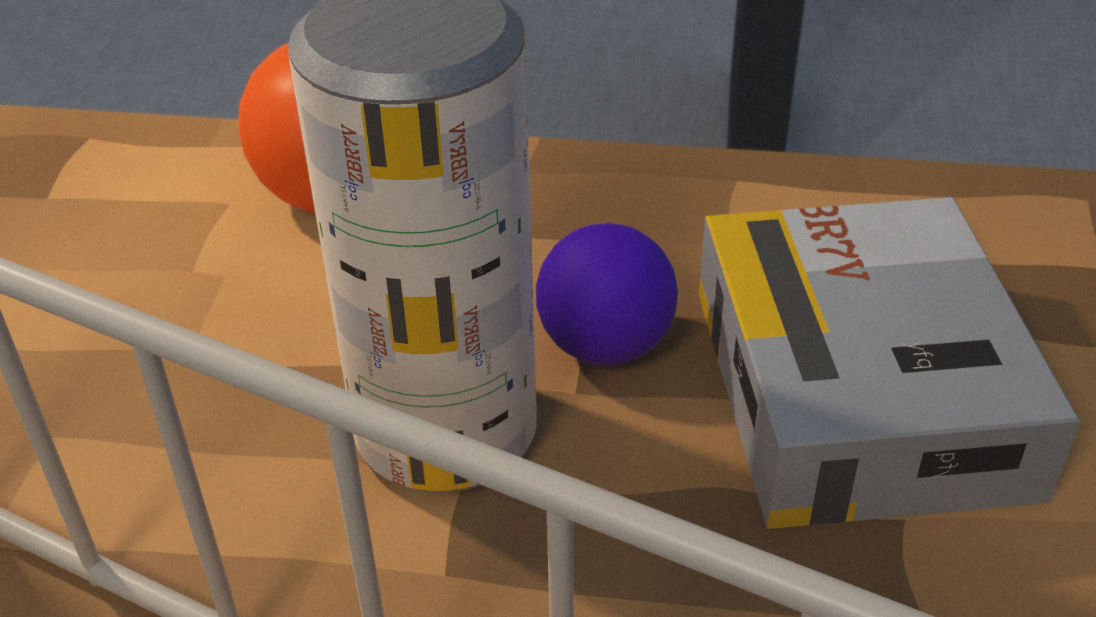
> Tell me whether the can located at 424,214 is closer to the camera than the box located at 878,365. Return a boolean.
True
> Compute the depth of the ball located at 607,294 in camera coordinates. (in centimeters) Answer in a sentence.
The camera is separated from the ball located at 607,294 by 36.5 centimeters.
> Depth check: which is nearer the camera, pixel 914,366 or pixel 305,236? Answer in a sentence.
Of pixel 914,366 and pixel 305,236, the one in front from the camera's view is pixel 914,366.
> How far is pixel 737,300 away from the ball located at 607,294? (in centimeters) Answer in a sentence.
The distance of pixel 737,300 from the ball located at 607,294 is about 3.7 centimeters.
> Where along the depth axis is pixel 809,27, counting from the camera? (in centimeters) Answer in a sentence.
The distance from the camera to pixel 809,27 is 219.1 centimeters.
